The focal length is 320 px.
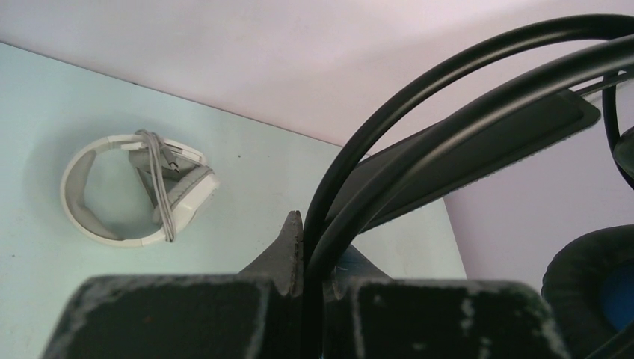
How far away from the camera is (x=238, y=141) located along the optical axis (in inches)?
26.89

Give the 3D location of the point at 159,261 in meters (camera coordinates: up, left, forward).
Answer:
(-0.126, 0.247, 0.494)

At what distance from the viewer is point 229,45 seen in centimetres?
56.7

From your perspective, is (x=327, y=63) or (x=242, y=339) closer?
(x=242, y=339)

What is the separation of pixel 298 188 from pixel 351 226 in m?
0.640

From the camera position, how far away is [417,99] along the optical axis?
91 mm

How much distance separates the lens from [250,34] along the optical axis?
0.554 meters

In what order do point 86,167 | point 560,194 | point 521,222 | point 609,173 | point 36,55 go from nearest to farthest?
1. point 86,167
2. point 36,55
3. point 609,173
4. point 560,194
5. point 521,222

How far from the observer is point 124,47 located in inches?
21.65

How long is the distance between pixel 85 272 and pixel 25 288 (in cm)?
6.1

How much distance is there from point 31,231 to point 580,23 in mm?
579

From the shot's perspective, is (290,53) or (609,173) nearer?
(290,53)

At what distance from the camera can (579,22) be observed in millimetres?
83

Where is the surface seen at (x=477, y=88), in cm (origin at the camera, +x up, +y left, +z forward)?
(20.9, -36.1, 73.0)

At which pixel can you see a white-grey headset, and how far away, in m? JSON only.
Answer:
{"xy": [187, 191], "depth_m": 0.468}

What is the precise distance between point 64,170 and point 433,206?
2.899 ft

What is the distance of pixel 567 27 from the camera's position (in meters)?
0.083

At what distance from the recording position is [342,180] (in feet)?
0.330
